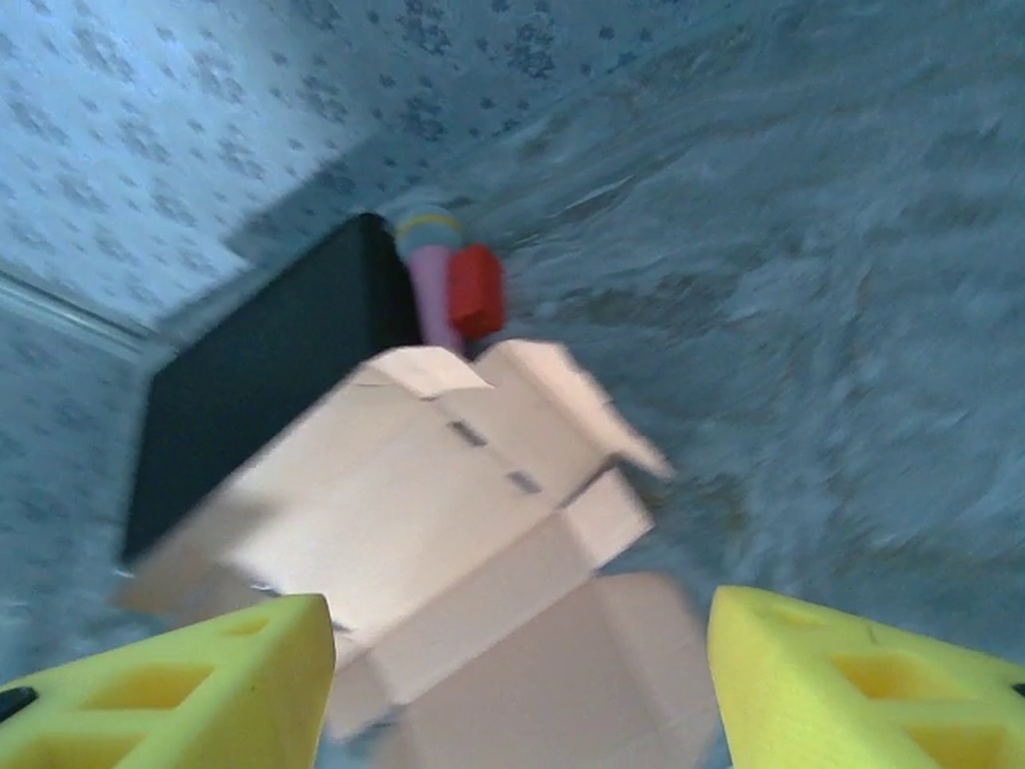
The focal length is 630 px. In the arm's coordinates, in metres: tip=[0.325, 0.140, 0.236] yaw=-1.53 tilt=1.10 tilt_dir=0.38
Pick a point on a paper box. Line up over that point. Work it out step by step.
Paper box: pixel (450, 497)
Where the gripper would land: (819, 709)
Gap right in the image ≈ -0.146 m
Gap up in the image ≈ 0.106 m
Image right, in the arm's axes = (cos(yaw), sin(yaw)) = (cos(-1.53), sin(-1.53)) = (0.041, -0.999)
Image up, in the arm's axes = (-sin(yaw), cos(yaw)) = (0.999, 0.041)
Move = gap right × image right + gap up × image up = -0.146 × (0.041, -0.999) + 0.106 × (0.999, 0.041) = (0.100, 0.150) m
Goal = tip + move = (0.325, 0.140) + (0.100, 0.150) = (0.425, 0.290) m
Distance to move = √(0.100² + 0.150²) = 0.180 m
Lined up before moving (within 0.02 m)? 0.180 ≥ 0.02, so no
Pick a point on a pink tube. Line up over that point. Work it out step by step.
Pink tube: pixel (428, 263)
Where the gripper would land: (819, 709)
Gap right in the image ≈ -0.187 m
Gap up in the image ≈ 0.303 m
Image right, in the arm's axes = (cos(yaw), sin(yaw)) = (cos(-1.53), sin(-1.53)) = (0.041, -0.999)
Image up, in the arm's axes = (-sin(yaw), cos(yaw)) = (0.999, 0.041)
Move = gap right × image right + gap up × image up = -0.187 × (0.041, -0.999) + 0.303 × (0.999, 0.041) = (0.295, 0.199) m
Goal = tip + move = (0.325, 0.140) + (0.295, 0.199) = (0.620, 0.339) m
Distance to move = √(0.295² + 0.199²) = 0.356 m
Lined up before moving (within 0.02 m)? 0.356 ≥ 0.02, so no
